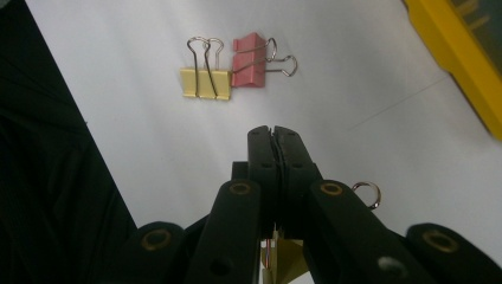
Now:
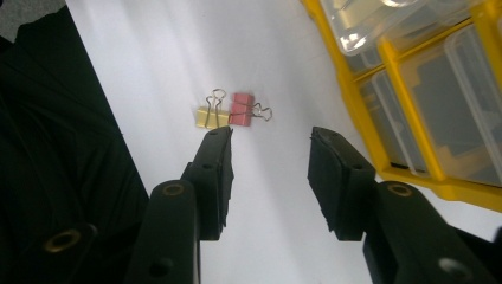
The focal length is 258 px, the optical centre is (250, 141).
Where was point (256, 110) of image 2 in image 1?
[271, 62]
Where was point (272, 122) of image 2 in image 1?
[299, 76]
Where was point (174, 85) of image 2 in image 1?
[148, 43]
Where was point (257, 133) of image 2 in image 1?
[277, 96]
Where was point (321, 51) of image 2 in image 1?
out of view
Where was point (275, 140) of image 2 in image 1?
[306, 104]
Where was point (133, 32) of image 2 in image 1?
out of view
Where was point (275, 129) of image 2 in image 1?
[304, 87]
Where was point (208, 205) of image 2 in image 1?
on the gripper
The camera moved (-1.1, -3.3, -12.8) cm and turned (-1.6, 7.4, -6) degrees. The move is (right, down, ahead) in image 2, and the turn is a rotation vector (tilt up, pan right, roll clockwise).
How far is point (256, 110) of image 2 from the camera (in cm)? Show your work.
In image 1: (271, 62)
Lens distortion: small
Corrected for the turn = (271, 62) rotated by (1.6, -7.4, 6) degrees = (246, 55)
Shift in y = 55 − 110 = -55 px
Pixels from centre = 55 − 141 = -86 px
Depth = (focal length × move down − pixels from centre × move ahead) ÷ shift = (258 × (-3.3) − (-86) × (-12.8)) ÷ (-55) = (-851.4 − 1100.8) ÷ (-55) = -1952.2 ÷ (-55) = 35.5 cm
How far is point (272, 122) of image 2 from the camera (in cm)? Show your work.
In image 1: (299, 76)
Lens distortion: small
Corrected for the turn = (299, 76) rotated by (1.6, -7.4, 6) degrees = (272, 73)
Shift in y = 73 − 122 = -49 px
Pixels from centre = 73 − 141 = -68 px
Depth = (focal length × move down − pixels from centre × move ahead) ÷ shift = (258 × (-3.3) − (-68) × (-12.8)) ÷ (-49) = (-851.4 − 870.4) ÷ (-49) = -1721.8 ÷ (-49) = 35.1 cm
